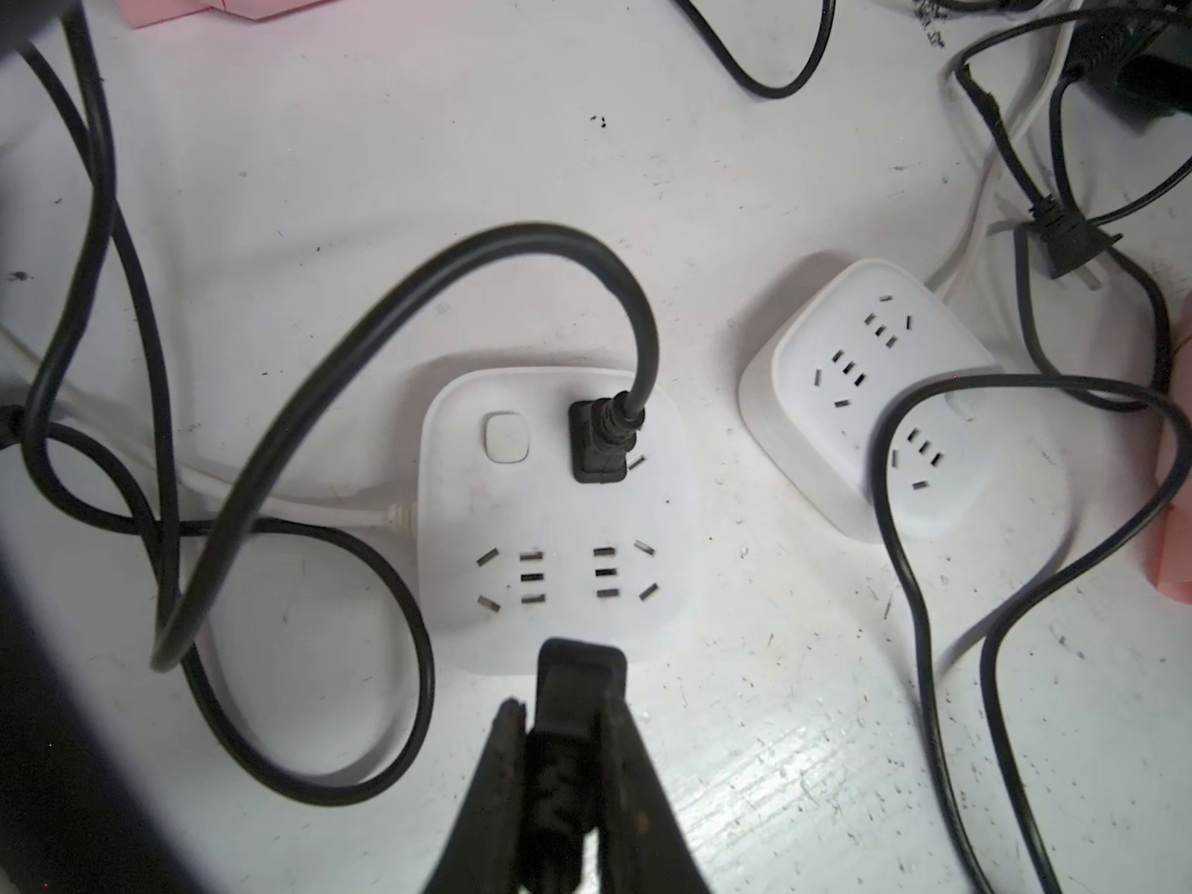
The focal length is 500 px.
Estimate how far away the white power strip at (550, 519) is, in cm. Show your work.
True size ≈ 9.9 cm
Edges: (417, 524), (700, 515)
Size in pixels = sqrt((700 - 417)^2 + (524 - 515)^2) = 283 px
Distance = focal length * true size / size in pixels = 500 * 9.9 / 283 = 17.5 cm
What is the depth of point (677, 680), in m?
0.192
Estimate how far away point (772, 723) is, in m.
0.194
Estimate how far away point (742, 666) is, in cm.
19.7
